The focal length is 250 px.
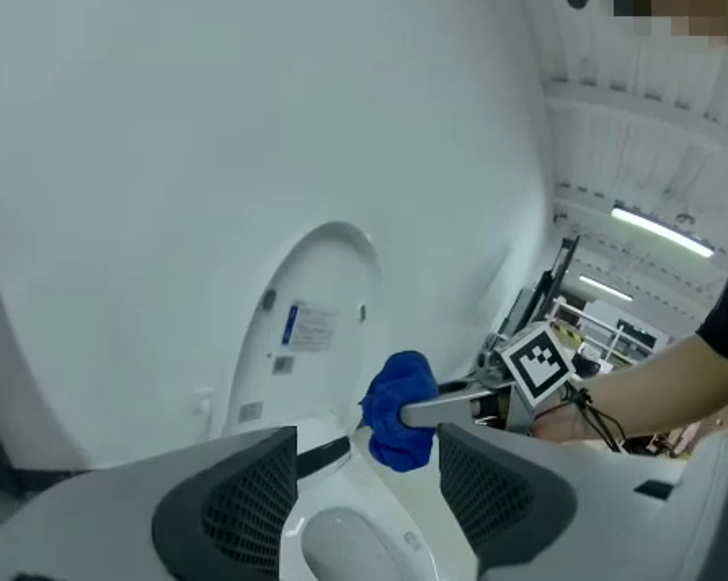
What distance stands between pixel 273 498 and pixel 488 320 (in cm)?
255.2

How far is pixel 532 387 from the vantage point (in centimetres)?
21.1

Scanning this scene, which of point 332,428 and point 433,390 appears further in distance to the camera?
point 332,428

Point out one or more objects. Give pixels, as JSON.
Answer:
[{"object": "bowl", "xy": [358, 565]}]

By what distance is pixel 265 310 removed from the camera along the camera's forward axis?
0.383 meters

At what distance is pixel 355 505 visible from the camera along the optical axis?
1.413 ft

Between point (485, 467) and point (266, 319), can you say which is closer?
point (485, 467)

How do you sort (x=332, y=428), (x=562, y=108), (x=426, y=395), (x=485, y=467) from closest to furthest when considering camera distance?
(x=485, y=467) → (x=426, y=395) → (x=332, y=428) → (x=562, y=108)

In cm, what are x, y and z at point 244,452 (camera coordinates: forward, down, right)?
(6.2, 4.9, -3.7)

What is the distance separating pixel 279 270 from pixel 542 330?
0.375m

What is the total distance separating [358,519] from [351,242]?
2.024ft

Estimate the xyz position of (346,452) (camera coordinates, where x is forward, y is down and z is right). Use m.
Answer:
(0.519, 0.389, -0.043)

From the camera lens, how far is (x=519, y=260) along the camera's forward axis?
228.4cm

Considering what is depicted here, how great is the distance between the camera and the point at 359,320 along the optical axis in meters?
0.599

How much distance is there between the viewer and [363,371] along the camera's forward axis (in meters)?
0.643

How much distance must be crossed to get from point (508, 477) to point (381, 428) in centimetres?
22.2

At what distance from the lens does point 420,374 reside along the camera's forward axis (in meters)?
0.278

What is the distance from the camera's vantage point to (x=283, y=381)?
1.475 ft
